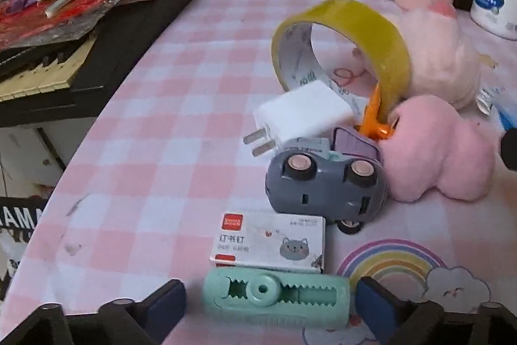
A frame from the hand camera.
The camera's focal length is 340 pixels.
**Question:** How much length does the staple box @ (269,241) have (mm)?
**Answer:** 52 mm.

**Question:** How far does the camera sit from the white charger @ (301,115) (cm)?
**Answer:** 19.6 cm.

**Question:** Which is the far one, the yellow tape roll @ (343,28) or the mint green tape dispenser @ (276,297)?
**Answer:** The yellow tape roll.

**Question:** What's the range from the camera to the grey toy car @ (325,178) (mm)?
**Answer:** 154 mm.

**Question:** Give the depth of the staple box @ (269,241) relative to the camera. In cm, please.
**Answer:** 16.1 cm.

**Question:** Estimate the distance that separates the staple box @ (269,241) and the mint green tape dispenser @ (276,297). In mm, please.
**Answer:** 30 mm.

